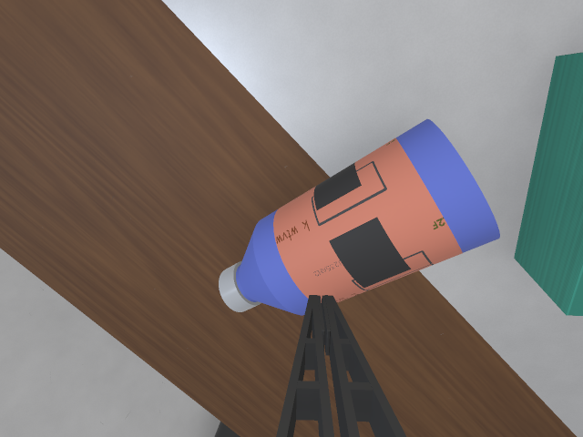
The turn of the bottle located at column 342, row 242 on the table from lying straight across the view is 36°.
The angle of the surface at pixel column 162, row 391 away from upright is 0°.
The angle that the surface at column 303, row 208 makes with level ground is 66°.
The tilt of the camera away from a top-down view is 28°.
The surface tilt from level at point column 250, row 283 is 39°.
